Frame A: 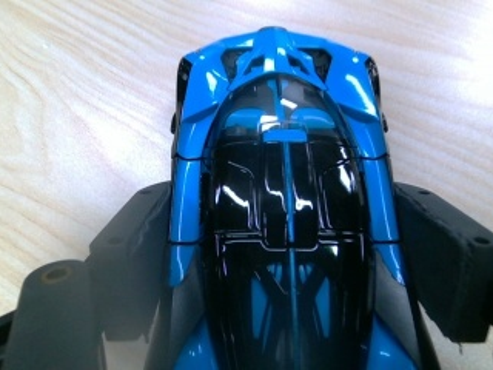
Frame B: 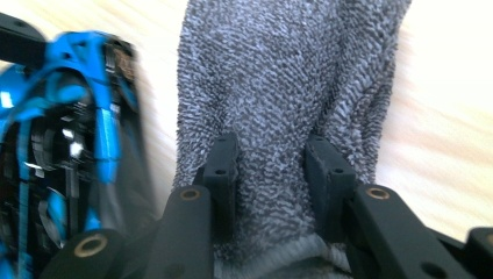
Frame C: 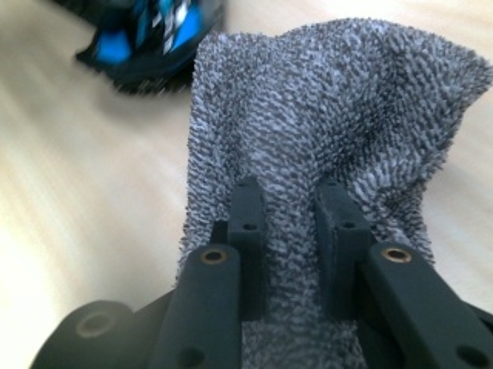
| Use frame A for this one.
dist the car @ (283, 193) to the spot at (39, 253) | 0.092 meters. |
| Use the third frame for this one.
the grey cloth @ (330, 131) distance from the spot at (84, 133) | 0.146 meters. |
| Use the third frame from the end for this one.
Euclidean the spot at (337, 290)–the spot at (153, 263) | 0.039 meters. |
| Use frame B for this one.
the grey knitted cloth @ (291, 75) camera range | 0.097 meters. |
